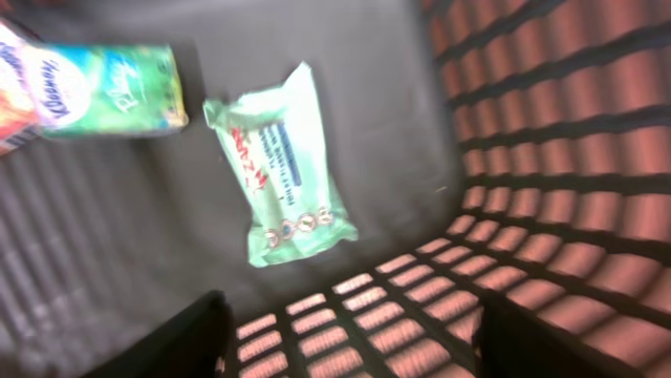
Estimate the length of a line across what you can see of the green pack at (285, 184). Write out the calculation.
True span ≈ 13.1 cm
Endpoints: (257, 90), (307, 257)
Apparent span = √((307 - 257)² + (257 - 90)²) = 174 px
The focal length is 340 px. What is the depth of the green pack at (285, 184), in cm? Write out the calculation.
Depth = focal length · true span / apparent span = 340 · 13.1 / 174 = 25.6 cm
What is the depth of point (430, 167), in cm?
29.0
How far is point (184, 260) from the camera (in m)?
0.241
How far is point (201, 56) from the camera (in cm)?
23.8
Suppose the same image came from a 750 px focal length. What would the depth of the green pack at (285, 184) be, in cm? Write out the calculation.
Depth = focal length · true span / apparent span = 750 · 13.1 / 174 = 56.5 cm
